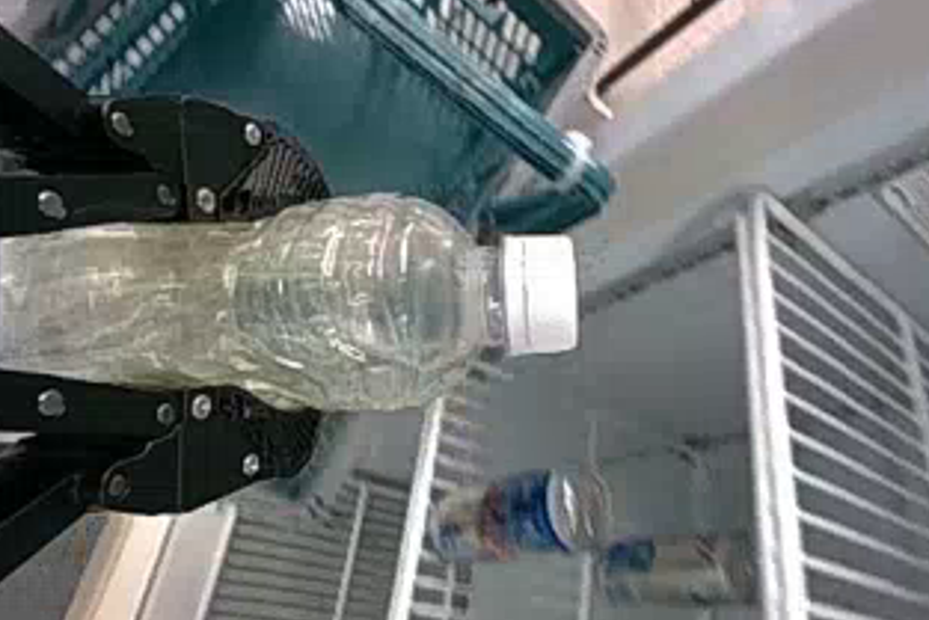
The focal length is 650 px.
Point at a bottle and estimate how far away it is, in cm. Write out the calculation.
Position in the image: (330, 307)
Endpoints: (286, 212), (286, 407)
Apparent span = 407 − 212 = 195 px
Physical span ≈ 4.6 cm
Distance = focal length × physical span / apparent span = 650 × 4.6 / 195 = 15.3 cm
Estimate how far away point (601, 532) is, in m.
0.391
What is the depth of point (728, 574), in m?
0.458
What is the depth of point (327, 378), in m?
0.147
